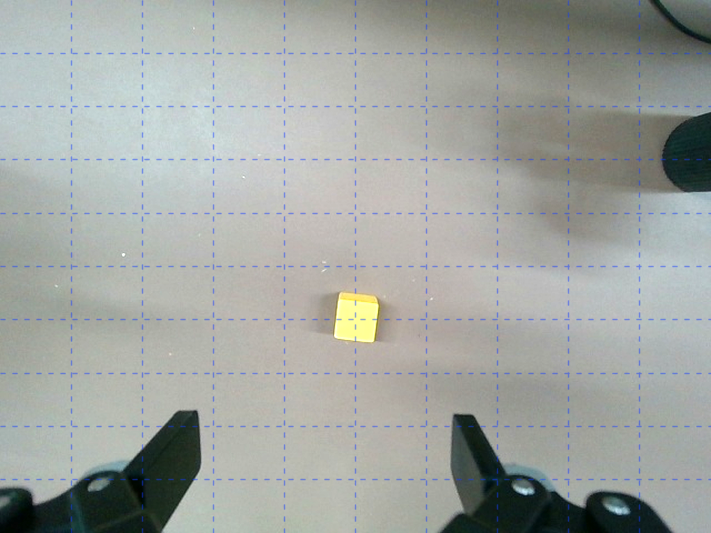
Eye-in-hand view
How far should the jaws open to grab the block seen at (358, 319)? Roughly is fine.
0.05 m

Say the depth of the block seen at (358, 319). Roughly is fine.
0.53 m

